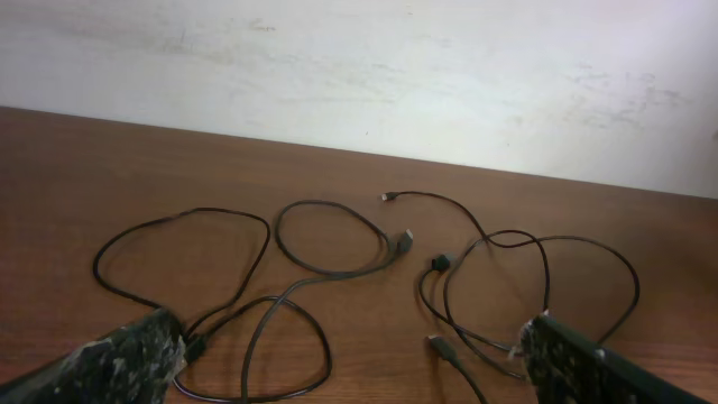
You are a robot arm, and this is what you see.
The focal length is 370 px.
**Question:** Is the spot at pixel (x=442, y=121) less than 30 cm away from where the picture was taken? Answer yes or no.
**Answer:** No

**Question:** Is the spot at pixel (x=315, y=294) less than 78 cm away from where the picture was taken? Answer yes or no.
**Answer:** Yes

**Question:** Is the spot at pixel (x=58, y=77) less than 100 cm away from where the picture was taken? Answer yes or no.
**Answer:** Yes

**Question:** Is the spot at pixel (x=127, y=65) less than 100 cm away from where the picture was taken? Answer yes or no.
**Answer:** Yes

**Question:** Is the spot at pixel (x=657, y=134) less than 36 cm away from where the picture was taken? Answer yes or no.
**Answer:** No

